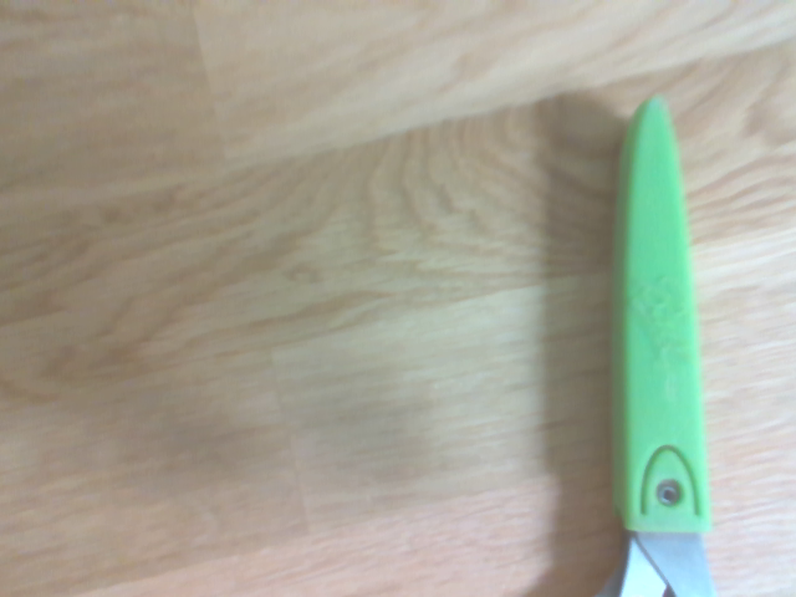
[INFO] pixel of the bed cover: no bed cover in view
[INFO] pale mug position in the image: no pale mug in this image
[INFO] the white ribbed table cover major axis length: not in frame
[INFO] the green cover range from camera: 18 cm
